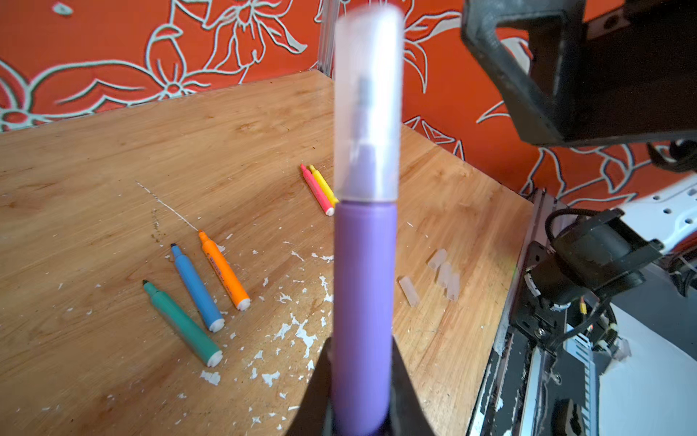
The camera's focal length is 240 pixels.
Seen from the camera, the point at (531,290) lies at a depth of 15.3 inches.
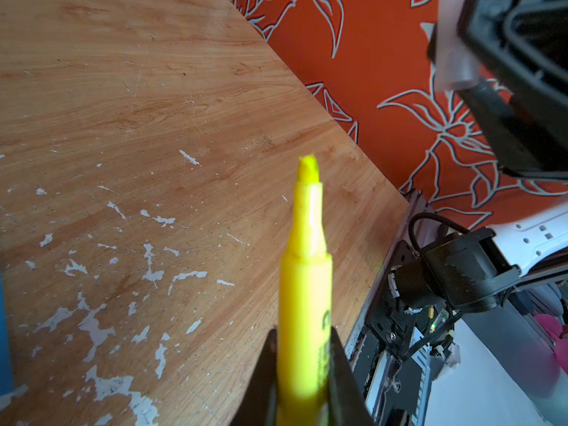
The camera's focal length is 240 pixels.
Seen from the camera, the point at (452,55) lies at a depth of 3.4 inches.
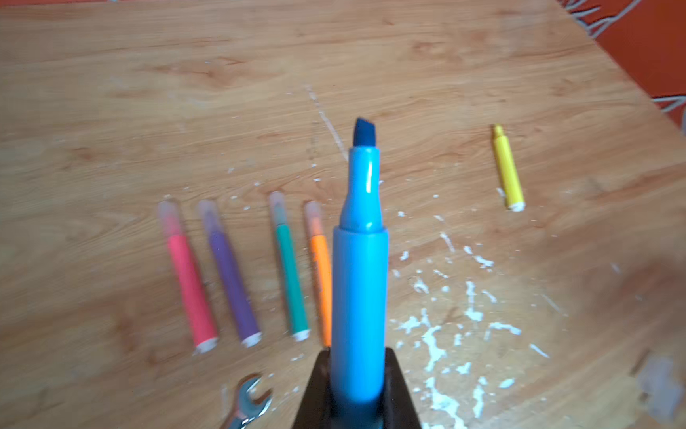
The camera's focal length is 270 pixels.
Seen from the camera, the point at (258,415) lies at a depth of 8.2 inches.
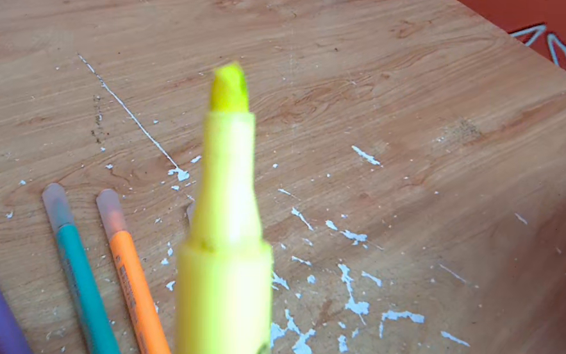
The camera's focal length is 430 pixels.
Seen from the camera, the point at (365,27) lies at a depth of 22.5 inches.
